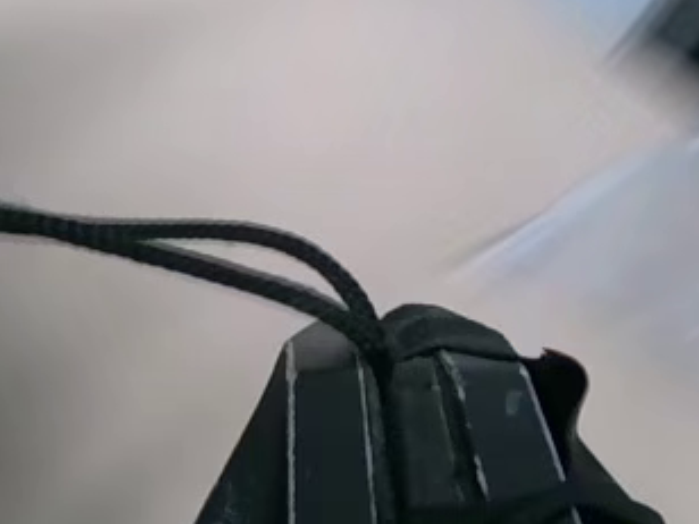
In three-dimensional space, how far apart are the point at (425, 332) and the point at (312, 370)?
12mm
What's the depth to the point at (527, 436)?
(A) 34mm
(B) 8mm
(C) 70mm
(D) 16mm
C
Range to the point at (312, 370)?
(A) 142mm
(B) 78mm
B
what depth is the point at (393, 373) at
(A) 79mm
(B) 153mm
A
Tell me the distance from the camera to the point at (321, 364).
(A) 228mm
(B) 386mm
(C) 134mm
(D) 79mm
D
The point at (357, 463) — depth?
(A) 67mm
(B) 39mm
A
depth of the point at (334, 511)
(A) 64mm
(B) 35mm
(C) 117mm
A
